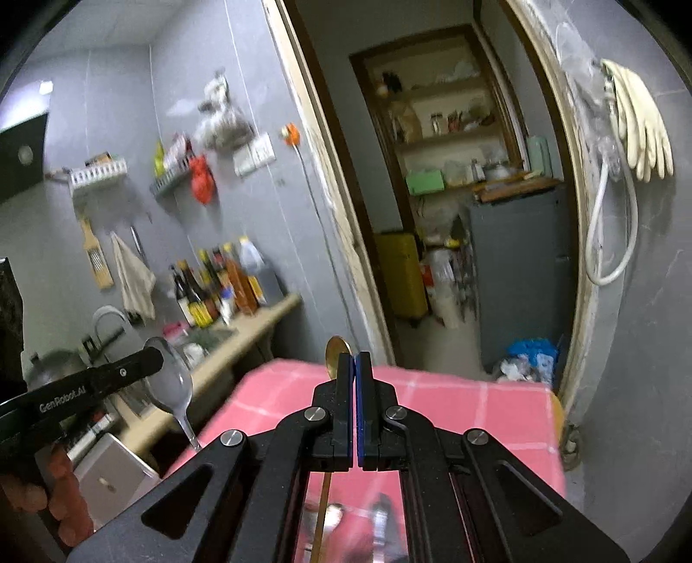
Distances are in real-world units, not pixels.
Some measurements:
The straight-line distance between the spot at pixel (282,273) and the spot at pixel (459,390) is 71.9 cm.
The scene depth at the spot at pixel (347,329) is 90.1 cm.
From the lens, the spot at pixel (283,109) is about 63.6 cm away.
Of the spot at pixel (451,99) and the spot at pixel (171,137), the one with the larger depth is the spot at pixel (451,99).
The estimated depth of the spot at pixel (274,491) from the camera is 4.7 cm.
Between the spot at pixel (459,390) and the spot at pixel (282,273), the lens is nearest to the spot at pixel (459,390).
